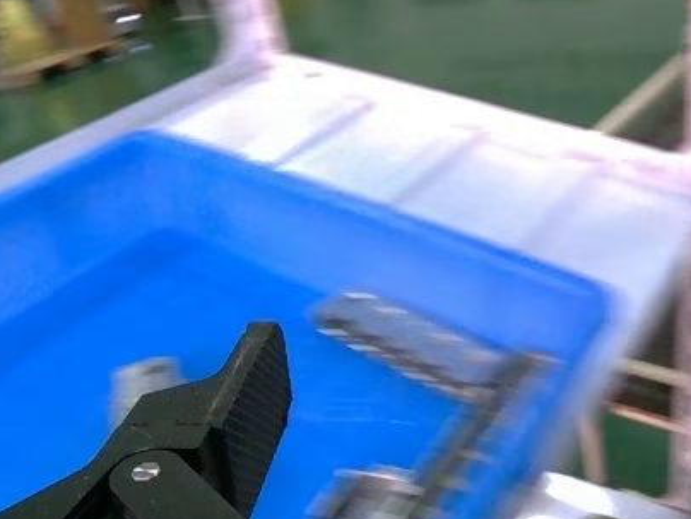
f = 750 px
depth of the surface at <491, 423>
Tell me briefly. Depth: 37.0 cm.
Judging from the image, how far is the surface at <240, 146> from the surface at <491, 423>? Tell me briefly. roughly 39.9 cm
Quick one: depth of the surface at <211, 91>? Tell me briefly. Depth: 78.0 cm.
